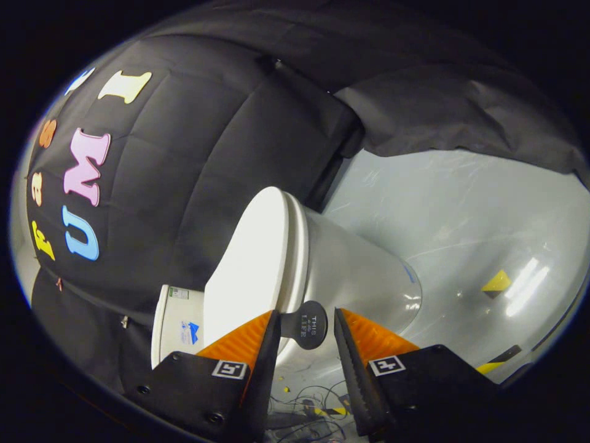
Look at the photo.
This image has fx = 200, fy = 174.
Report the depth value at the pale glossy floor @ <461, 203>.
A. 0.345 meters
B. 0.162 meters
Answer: A
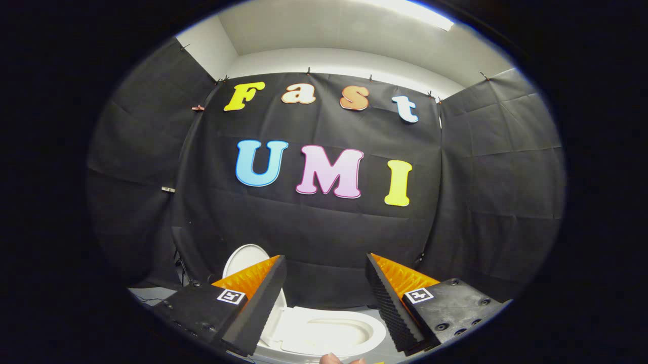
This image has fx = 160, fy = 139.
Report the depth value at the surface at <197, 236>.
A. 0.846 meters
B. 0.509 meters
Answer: A
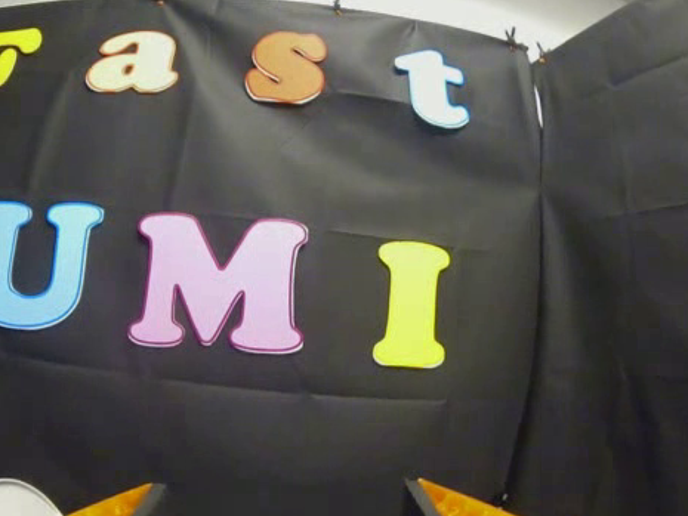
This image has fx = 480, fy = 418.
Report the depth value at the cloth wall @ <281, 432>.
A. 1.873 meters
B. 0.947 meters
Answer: B
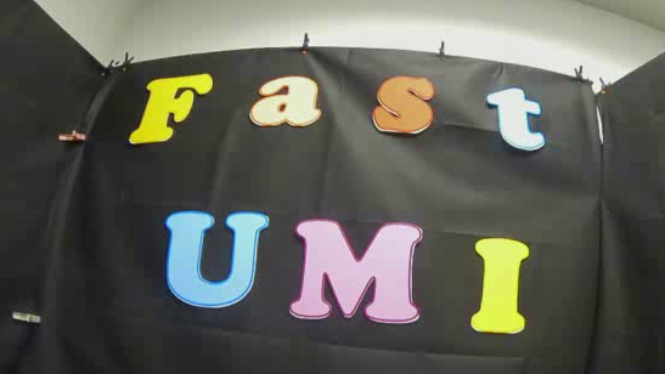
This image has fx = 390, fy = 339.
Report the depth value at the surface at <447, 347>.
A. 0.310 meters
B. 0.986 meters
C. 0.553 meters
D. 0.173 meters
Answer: B
